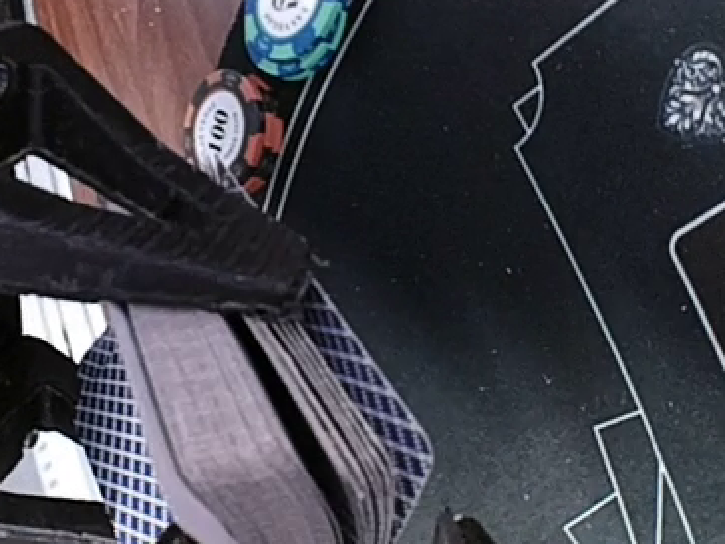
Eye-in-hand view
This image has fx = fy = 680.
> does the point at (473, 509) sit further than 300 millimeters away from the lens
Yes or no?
no
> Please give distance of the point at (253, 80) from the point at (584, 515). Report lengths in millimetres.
154 millimeters
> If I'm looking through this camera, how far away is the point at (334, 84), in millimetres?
186 millimeters
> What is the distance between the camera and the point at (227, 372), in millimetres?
81 millimeters
